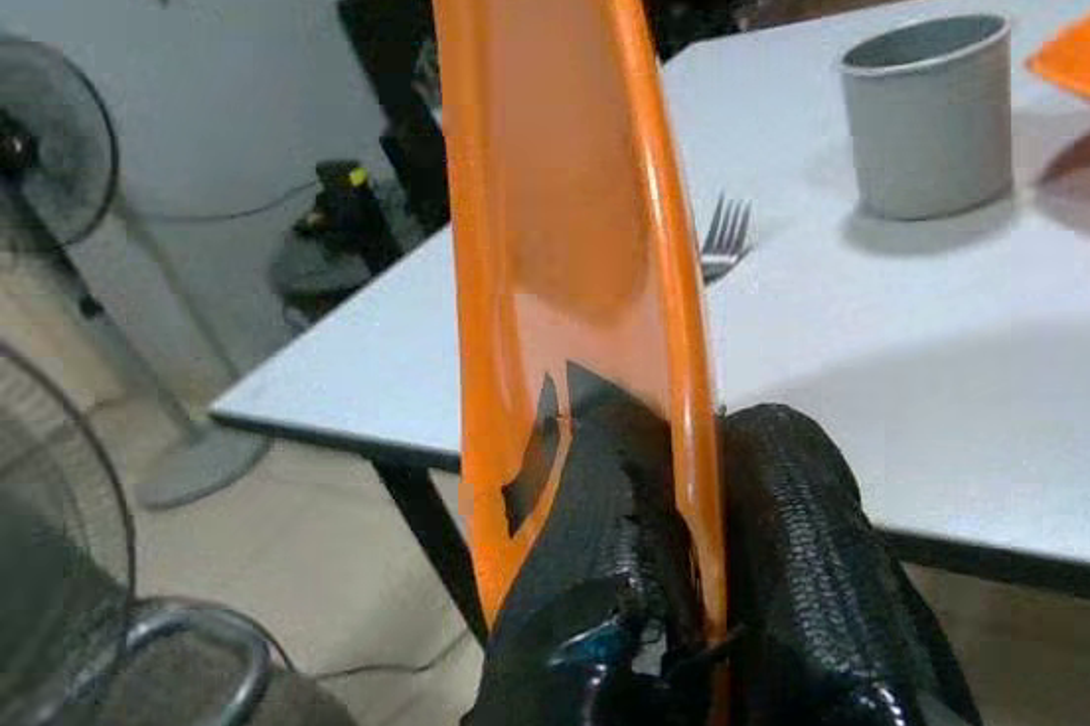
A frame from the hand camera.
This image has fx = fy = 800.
What distance is the grey cup from the camera at?
15.4 inches
The grey cup — how wide is it in reality?
3.0 inches
